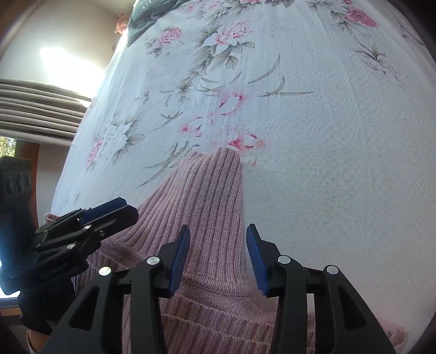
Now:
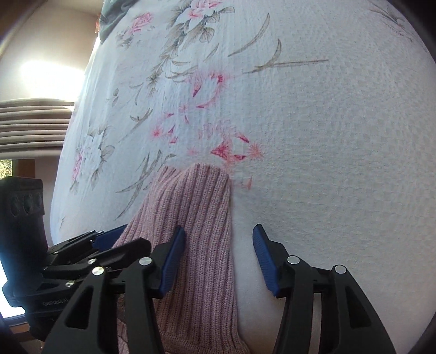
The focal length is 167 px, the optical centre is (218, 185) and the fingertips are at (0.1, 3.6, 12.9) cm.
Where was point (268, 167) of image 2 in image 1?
[268, 152]
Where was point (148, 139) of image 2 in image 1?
[177, 133]
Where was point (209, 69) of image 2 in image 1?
[233, 90]
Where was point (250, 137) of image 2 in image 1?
[258, 135]
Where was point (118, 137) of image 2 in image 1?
[149, 129]
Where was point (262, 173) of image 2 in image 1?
[264, 156]
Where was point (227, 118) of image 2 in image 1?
[243, 123]
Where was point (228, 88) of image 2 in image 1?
[246, 104]
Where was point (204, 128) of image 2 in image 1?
[224, 128]
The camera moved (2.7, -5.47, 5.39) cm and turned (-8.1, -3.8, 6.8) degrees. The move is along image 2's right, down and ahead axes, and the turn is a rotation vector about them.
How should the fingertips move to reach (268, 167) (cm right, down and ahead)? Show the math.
Same point in image 1: (268, 152)
Lens distortion: small
Without the rotation = (268, 152) rotated by (8.1, 3.8, -6.8) degrees = (277, 119)
Shift in y = 119 - 167 = -48 px
Pixels from centre = 119 - 185 = -66 px
Depth = (focal length * move down - pixels from centre * move ahead) / shift = (167 * (-5.47) - (-66) * 5.39) / (-48) = (-913.49 - (-355.74)) / (-48) = -557.75 / (-48) = 11.6 cm
Right of the camera = (x - centre x) * depth / focal length = (268 - 218) * 11.6 / 167 = 3.5 cm
Down from the camera = (y - centre y) * depth / focal length = (167 - 185) * 11.6 / 167 = -1.3 cm
Offset = (right, down, depth) - fingertips = (3.5, -1.3, 11.6) - (0.1, 3.6, 12.9) = (3.4, -4.9, -1.3) cm
Between the fingers? no
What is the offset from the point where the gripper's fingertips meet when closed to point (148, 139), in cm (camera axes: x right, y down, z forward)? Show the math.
Same point in image 1: (177, 133)
Lens distortion: too large to triangulate
Depth by eye ≈ 18.7 cm
Right of the camera ≈ -8.5 cm
Down from the camera ≈ -5.5 cm
Offset = (right, down, depth) - fingertips = (-8.5, -5.5, 18.7) - (0.1, 3.6, 12.9) = (-8.6, -9.1, 5.8) cm
Between the fingers? no
